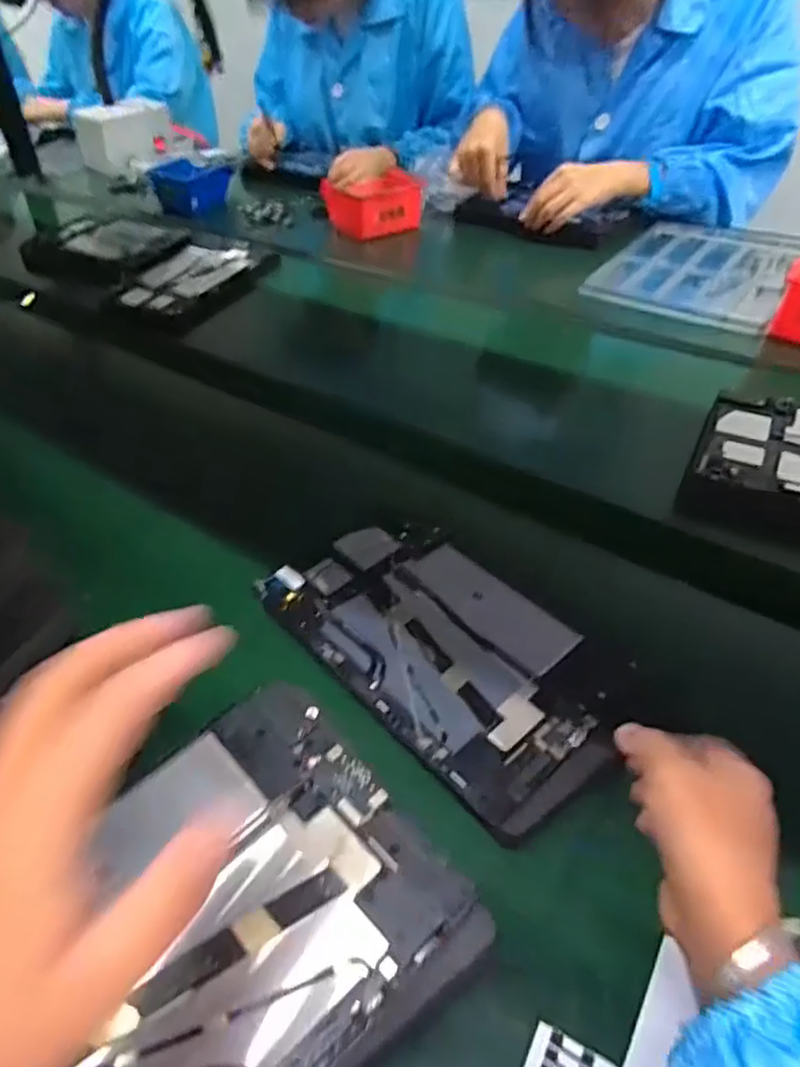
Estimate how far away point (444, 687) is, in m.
0.45
